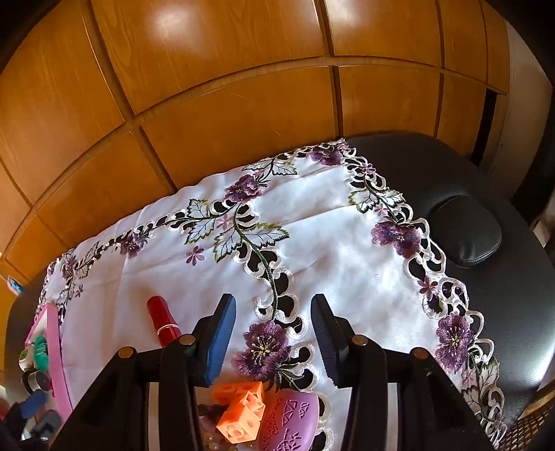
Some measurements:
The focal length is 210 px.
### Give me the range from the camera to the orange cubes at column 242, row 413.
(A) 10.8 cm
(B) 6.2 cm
A

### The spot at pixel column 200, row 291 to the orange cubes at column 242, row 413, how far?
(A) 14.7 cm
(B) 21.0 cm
A

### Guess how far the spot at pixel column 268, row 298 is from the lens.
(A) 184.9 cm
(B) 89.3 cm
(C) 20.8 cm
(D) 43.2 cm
C

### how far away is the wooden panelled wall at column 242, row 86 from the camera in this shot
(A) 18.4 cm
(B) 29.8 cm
B

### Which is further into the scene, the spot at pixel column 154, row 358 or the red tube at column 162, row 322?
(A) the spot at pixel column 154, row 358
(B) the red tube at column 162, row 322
B

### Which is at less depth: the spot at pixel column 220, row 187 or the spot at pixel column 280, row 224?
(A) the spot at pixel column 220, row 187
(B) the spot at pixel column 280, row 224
B

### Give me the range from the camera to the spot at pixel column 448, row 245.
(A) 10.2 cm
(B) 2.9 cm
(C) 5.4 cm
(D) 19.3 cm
D

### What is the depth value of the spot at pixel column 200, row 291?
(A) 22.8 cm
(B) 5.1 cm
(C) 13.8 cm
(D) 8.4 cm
A

